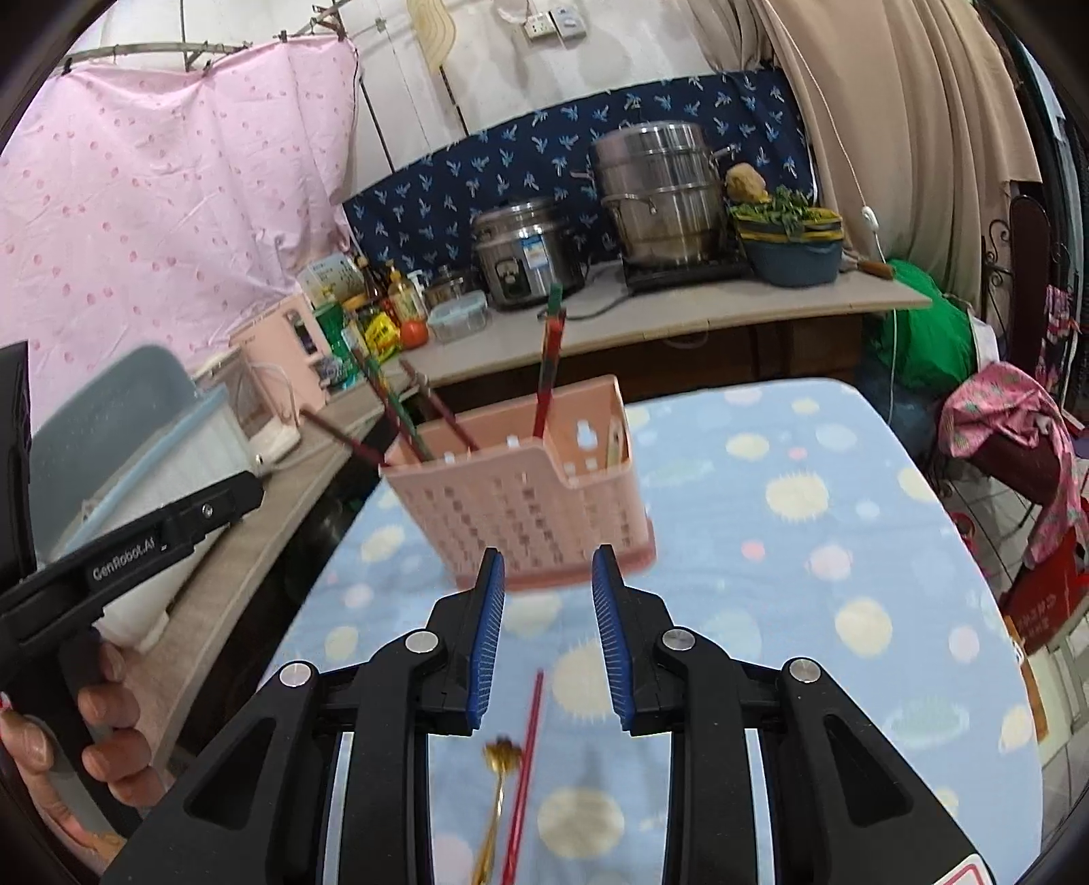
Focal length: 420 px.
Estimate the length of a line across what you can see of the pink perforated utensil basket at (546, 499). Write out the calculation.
True size ~ 15.6 cm
Edges: (494, 405), (538, 588)
Size in pixels = sqrt((538 - 494)**2 + (588 - 405)**2) = 188 px
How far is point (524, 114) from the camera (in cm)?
89.3
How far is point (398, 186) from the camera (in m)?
1.059
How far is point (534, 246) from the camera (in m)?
0.891
